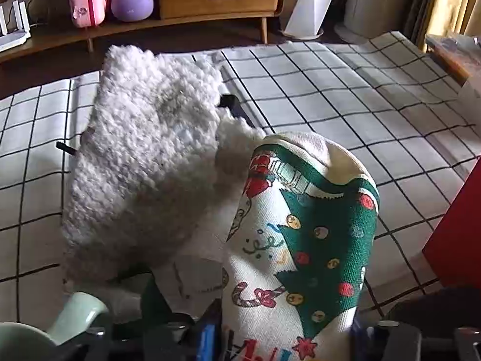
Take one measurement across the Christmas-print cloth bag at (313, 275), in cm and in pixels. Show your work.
Physical span ≈ 4.8 cm
Opposite edges: (224, 266), (363, 280)
Apparent span = √((363 − 224)² + (280 − 266)²) = 140 px
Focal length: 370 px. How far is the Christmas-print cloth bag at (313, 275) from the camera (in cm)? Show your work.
Depth = focal length × physical span / apparent span = 370 × 4.8 / 140 = 12.7 cm
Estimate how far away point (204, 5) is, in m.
1.268
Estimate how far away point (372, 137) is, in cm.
33.8
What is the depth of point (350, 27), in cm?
163.1
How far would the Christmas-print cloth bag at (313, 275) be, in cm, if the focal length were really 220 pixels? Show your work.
Depth = focal length × physical span / apparent span = 220 × 4.8 / 140 = 7.5 cm
